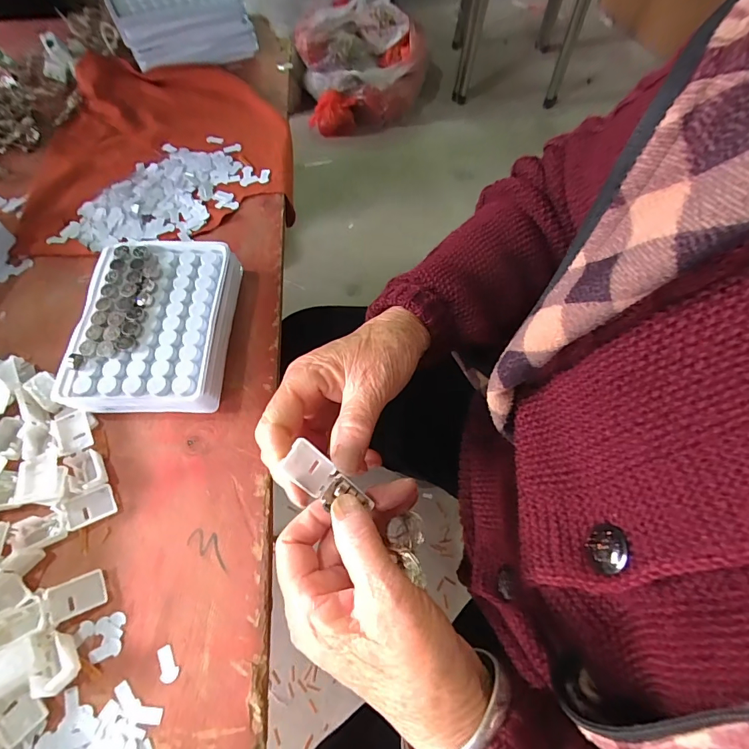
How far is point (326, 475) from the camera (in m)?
0.211
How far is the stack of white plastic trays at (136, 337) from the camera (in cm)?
30.1
